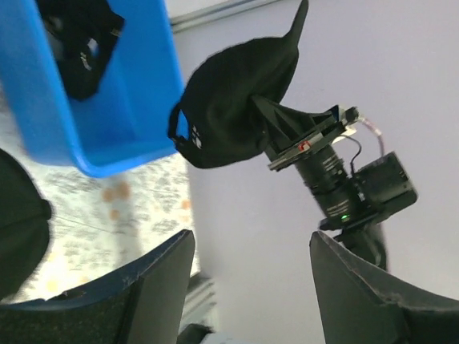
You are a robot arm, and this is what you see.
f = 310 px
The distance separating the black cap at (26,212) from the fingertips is 18 centimetres.
